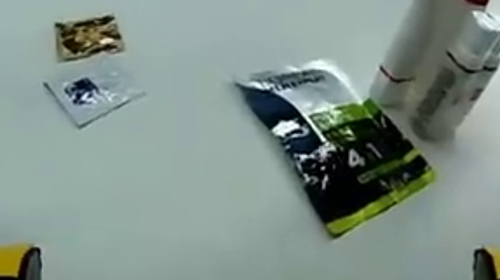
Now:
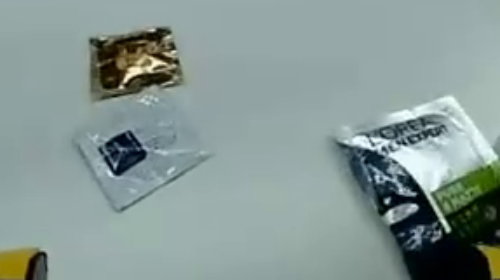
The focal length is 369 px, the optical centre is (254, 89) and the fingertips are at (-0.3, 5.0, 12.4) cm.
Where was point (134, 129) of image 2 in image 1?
[90, 77]
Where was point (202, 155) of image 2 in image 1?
[140, 93]
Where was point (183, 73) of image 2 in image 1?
[125, 45]
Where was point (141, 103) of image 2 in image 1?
[94, 63]
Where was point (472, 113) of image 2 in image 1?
[348, 69]
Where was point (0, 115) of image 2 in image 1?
out of view
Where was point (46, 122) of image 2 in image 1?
[20, 76]
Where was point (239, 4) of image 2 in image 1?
[167, 0]
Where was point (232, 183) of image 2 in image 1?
[160, 109]
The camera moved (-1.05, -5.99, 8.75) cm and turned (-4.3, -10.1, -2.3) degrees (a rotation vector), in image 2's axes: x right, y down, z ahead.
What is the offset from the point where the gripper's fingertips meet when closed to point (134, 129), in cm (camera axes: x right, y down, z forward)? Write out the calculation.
Same point in image 1: (90, 77)
Lens distortion: large, but it mostly cancels out here
Corrected for the turn = (90, 77) rotated by (4.3, 10.1, 2.3) degrees = (163, 46)
Disparity in y = 46 - 129 = -83 px
Pixels from centre = 46 - 89 = -43 px
Depth = (focal length * move down - pixels from centre * move ahead) / disparity = (369 * (-5.99) - (-43) * 8.75) / (-83) = (-2210.31 - (-376.25)) / (-83) = -1834.06 / (-83) = 22.1 cm
Right of the camera: about -7.5 cm
Down from the camera: about 2.5 cm
Offset = (right, down, depth) - fingertips = (-7.5, 2.5, 22.1) - (-0.3, 5.0, 12.4) = (-7.2, -2.5, 9.7) cm
Between the fingers? no
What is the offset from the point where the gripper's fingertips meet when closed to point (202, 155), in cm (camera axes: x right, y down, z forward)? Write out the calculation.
Same point in image 1: (140, 93)
Lens distortion: small
Corrected for the turn = (140, 93) rotated by (4.3, 10.1, 2.3) degrees = (209, 62)
Disparity in y = 62 - 155 = -93 px
Pixels from centre = 62 - 89 = -27 px
Depth = (focal length * move down - pixels from centre * move ahead) / disparity = (369 * (-5.99) - (-27) * 8.75) / (-93) = (-2210.31 - (-236.25)) / (-93) = -1974.06 / (-93) = 21.2 cm
Right of the camera = (x - centre x) * depth / focal length = (202 - 254) * 21.2 / 369 = -3.0 cm
Down from the camera = (y - centre y) * depth / focal length = (155 - 89) * 21.2 / 369 = 3.8 cm
Offset = (right, down, depth) - fingertips = (-3.0, 3.8, 21.2) - (-0.3, 5.0, 12.4) = (-2.7, -1.2, 8.8) cm
Between the fingers? no
